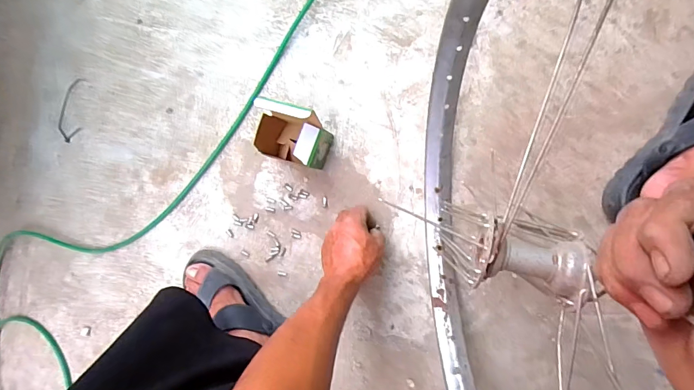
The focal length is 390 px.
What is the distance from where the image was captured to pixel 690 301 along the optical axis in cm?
17.6

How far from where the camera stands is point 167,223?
719 mm

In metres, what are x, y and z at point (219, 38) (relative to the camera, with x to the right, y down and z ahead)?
(-0.224, -0.275, 0.683)

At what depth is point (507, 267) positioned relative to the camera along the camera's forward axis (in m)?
0.315

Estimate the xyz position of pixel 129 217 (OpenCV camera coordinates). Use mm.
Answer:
(-418, 44, 746)

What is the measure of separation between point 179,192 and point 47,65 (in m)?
0.438

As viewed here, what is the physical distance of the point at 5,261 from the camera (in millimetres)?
877

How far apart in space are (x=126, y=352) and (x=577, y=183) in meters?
0.611

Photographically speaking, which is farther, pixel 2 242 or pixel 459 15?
pixel 2 242

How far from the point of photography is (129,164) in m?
0.730

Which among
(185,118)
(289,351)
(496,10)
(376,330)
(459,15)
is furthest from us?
(185,118)

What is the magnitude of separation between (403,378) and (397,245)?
218 mm

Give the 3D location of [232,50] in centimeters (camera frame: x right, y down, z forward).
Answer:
(-19.9, -25.2, 67.8)

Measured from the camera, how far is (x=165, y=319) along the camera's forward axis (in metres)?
0.480

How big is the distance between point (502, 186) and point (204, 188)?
49.8 centimetres

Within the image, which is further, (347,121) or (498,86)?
(347,121)

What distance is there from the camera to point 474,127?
585mm

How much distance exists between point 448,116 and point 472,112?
75 mm

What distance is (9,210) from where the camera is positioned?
0.876 metres

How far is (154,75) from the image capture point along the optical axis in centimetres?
71.6

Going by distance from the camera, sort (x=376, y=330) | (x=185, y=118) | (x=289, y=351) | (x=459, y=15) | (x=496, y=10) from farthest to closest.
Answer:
(x=185, y=118) > (x=376, y=330) > (x=496, y=10) > (x=459, y=15) > (x=289, y=351)

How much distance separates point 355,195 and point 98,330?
59.3 centimetres
